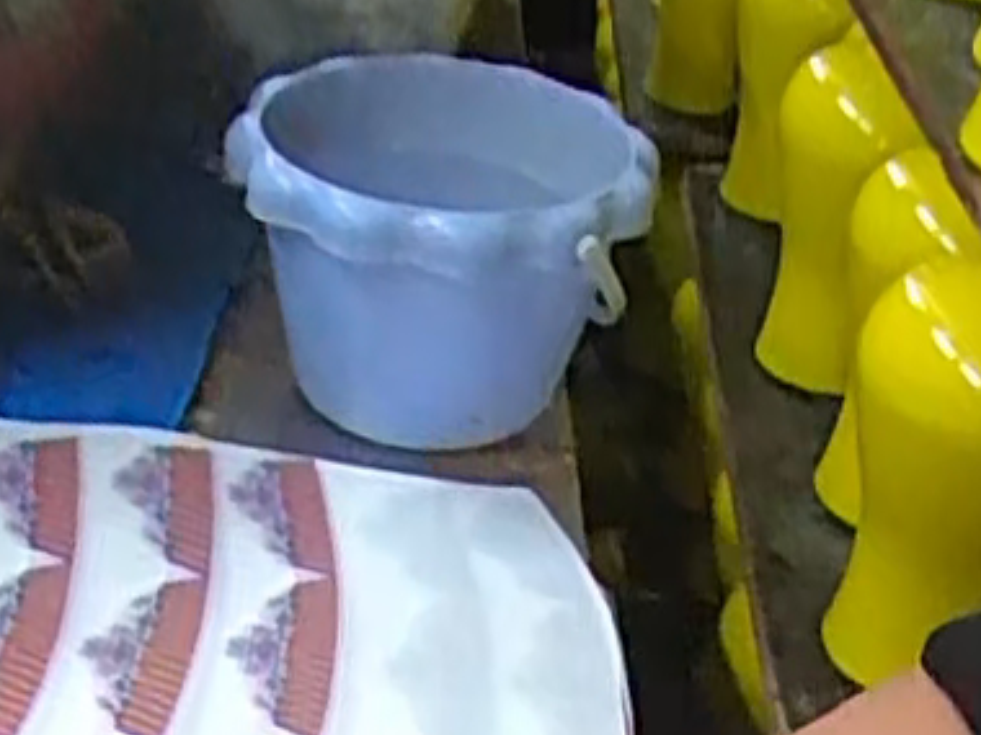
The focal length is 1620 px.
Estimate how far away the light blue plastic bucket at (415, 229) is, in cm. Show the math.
Edge pixels: (223, 170), (658, 170)
Actual span ≈ 17.2 cm
Span in pixels = 658 − 223 = 435 px
Distance = focal length × actual span ÷ span in pixels = 1620 × 17.2 ÷ 435 = 64.1 cm
